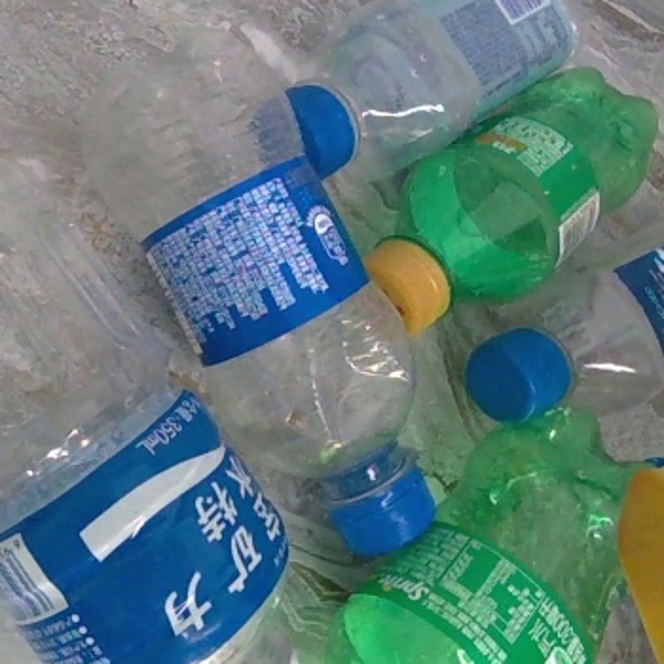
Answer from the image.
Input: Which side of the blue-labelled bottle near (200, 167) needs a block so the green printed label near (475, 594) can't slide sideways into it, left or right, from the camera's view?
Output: right
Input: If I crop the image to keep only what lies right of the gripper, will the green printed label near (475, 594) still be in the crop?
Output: yes
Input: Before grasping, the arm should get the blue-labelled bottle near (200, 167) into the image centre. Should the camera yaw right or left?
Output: left
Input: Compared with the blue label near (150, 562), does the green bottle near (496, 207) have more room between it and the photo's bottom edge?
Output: yes
